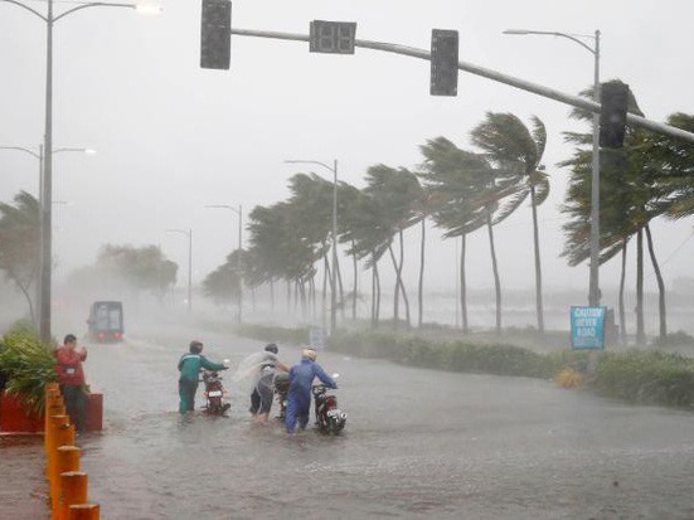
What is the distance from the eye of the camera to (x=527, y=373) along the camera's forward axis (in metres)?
36.3

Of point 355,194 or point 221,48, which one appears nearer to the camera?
point 221,48

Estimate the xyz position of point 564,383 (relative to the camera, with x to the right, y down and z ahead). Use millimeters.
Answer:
(5925, 3356, 30833)

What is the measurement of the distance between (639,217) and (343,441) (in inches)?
1082

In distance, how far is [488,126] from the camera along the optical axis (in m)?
51.7

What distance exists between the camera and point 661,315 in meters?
45.9

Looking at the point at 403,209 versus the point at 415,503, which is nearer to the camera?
the point at 415,503

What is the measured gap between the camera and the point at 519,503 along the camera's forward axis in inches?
489

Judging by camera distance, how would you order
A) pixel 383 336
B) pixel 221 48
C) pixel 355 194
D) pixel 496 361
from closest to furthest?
pixel 221 48 → pixel 496 361 → pixel 383 336 → pixel 355 194

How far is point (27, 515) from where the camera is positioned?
1123 cm

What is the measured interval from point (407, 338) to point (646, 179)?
12388 millimetres

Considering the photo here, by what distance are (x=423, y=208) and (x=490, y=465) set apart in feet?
182

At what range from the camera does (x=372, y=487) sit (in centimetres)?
1354

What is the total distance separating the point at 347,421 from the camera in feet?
72.7

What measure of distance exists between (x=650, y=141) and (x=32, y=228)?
166ft

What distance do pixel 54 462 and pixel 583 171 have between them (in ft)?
113

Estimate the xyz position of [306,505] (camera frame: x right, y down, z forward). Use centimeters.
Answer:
(-44, 266, 1230)

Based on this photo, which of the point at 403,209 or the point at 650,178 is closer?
the point at 650,178

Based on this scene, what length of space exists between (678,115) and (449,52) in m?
21.7

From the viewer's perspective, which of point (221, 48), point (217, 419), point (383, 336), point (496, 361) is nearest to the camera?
point (221, 48)

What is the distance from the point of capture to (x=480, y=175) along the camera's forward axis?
189ft

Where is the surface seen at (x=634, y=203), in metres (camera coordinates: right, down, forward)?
(10.80, -2.13, 42.61)

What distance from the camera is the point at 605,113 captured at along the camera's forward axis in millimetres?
17128
